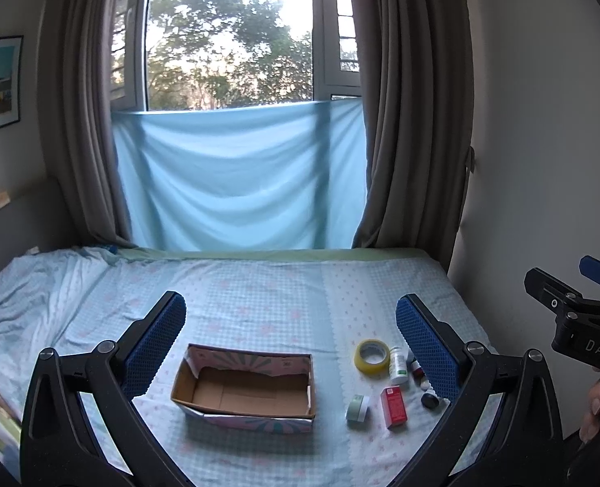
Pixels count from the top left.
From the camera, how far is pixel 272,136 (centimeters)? about 101.8 cm
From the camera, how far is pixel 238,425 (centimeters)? about 43.6 cm
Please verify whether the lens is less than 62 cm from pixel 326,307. no
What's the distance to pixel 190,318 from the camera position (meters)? about 0.740 m
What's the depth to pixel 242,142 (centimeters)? about 102.7 cm
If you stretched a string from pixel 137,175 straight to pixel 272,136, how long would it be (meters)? about 0.742 m
